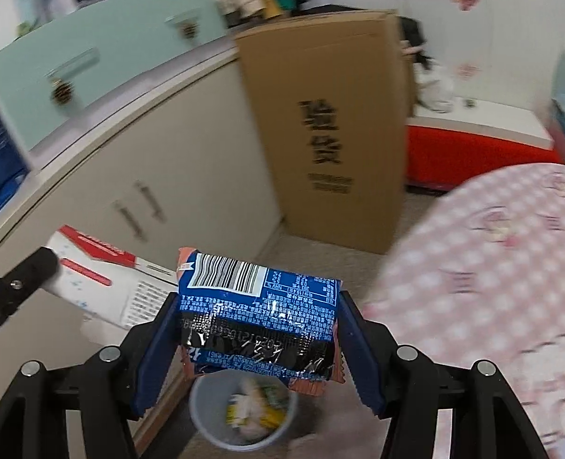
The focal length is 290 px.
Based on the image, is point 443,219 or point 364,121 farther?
point 364,121

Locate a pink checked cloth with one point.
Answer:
(516, 291)

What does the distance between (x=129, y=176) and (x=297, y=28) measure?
0.544 metres

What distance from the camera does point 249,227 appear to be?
3.343 ft

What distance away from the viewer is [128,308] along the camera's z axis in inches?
6.42

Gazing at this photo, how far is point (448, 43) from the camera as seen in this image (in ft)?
3.094

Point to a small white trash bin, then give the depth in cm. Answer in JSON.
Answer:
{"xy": [244, 409], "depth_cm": 69.0}

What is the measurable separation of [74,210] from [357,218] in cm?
86.9

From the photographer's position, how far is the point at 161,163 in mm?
631

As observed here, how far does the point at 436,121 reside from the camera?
0.976 meters

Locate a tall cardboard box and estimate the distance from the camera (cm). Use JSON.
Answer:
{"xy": [333, 122], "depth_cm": 78.3}

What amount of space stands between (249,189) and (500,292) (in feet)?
2.838

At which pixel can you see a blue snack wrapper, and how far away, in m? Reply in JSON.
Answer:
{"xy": [258, 310], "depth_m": 0.100}

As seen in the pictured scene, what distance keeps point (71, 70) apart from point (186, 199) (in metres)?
0.447

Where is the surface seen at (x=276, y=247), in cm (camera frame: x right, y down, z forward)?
(-2.4, 7.6, 121.7)

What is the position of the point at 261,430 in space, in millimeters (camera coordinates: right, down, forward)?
(-48, 559, 665)

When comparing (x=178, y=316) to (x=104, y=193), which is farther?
(x=104, y=193)

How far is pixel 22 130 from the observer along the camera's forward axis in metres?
0.383

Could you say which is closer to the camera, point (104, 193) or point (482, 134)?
point (104, 193)

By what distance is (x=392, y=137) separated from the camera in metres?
0.742

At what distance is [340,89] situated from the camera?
696 mm
